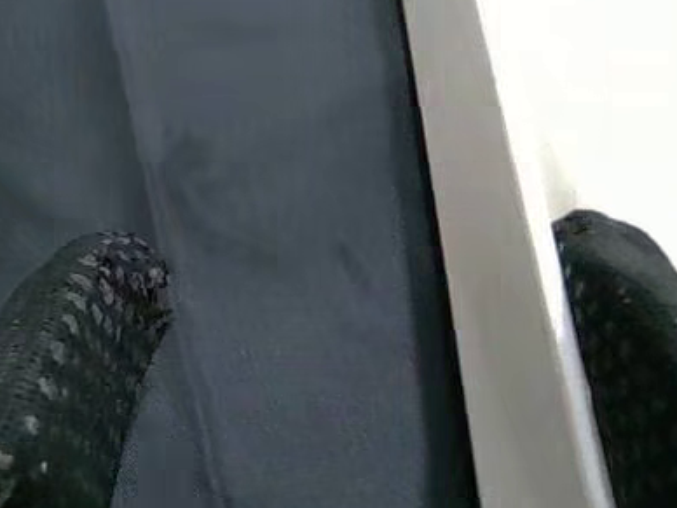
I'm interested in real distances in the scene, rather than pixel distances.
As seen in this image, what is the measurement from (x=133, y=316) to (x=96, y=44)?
0.10 meters

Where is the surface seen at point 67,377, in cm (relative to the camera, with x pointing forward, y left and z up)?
(6.8, 2.7, -1.2)

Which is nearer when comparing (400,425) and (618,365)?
(618,365)

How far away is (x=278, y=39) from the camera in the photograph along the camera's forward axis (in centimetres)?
17.8

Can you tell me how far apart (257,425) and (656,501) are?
0.250 feet

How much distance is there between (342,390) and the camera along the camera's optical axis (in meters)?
0.14

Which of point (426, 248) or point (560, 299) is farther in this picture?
point (426, 248)

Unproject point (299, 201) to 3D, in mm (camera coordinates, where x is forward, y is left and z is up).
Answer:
(158, 9, 12)

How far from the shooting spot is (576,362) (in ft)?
0.28

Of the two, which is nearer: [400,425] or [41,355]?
[41,355]

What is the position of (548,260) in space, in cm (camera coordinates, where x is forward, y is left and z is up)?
(9.1, -2.6, -0.1)

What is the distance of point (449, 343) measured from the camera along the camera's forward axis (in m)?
0.15

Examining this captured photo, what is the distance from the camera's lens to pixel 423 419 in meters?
0.14

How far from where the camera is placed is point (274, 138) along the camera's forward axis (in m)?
0.16

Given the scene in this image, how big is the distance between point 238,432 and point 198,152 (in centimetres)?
6.4

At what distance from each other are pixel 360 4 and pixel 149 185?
7.8cm

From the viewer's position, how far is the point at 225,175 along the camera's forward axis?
0.16 m

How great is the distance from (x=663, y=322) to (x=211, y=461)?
0.08m

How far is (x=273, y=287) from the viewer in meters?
0.15

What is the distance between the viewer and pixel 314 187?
0.16 m

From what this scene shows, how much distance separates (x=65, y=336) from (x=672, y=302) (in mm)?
61
